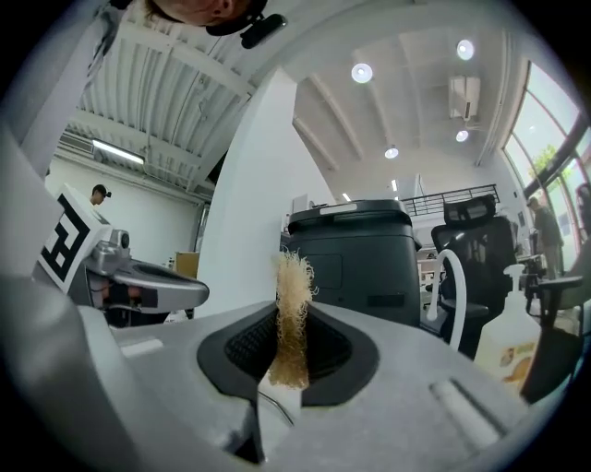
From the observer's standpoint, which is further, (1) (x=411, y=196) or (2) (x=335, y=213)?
(1) (x=411, y=196)

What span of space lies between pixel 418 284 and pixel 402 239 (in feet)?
0.550

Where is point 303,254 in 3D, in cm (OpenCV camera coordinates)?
(4.4, 9.0, 56.1)

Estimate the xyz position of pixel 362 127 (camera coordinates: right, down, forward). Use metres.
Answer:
(2.511, -3.790, 3.987)

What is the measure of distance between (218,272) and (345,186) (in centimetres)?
649.3

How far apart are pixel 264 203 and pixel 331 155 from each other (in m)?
6.185

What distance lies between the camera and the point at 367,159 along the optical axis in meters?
5.196

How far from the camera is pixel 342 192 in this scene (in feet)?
19.694

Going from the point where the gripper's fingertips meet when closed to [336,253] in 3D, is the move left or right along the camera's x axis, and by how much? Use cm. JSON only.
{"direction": "right", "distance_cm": 16.5}

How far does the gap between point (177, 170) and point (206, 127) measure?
1296 mm

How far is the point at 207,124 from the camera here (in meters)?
1.520

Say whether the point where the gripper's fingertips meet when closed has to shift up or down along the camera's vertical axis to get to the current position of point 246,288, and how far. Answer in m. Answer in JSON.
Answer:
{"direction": "down", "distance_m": 0.124}

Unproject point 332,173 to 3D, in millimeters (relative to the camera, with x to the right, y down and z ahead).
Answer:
(1922, -2824, 6200)

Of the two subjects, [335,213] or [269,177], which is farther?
[269,177]

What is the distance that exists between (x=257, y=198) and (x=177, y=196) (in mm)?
3583

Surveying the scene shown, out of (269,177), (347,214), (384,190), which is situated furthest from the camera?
(384,190)

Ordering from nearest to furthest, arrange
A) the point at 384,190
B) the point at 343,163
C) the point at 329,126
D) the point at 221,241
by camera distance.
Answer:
the point at 221,241 → the point at 329,126 → the point at 384,190 → the point at 343,163

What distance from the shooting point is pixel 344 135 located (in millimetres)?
4438

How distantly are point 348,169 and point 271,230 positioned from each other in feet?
21.304

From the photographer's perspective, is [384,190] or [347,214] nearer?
[347,214]

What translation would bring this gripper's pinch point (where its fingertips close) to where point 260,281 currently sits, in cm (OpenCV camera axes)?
(-10.3, 11.7, 35.5)

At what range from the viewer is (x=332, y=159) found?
5.626 m

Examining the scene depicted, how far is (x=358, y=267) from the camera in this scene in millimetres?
431

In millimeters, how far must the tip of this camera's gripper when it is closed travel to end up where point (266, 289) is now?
405

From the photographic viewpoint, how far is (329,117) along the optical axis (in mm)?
3859

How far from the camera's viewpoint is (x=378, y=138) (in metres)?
4.215

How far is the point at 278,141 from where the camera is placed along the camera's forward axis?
0.631 meters
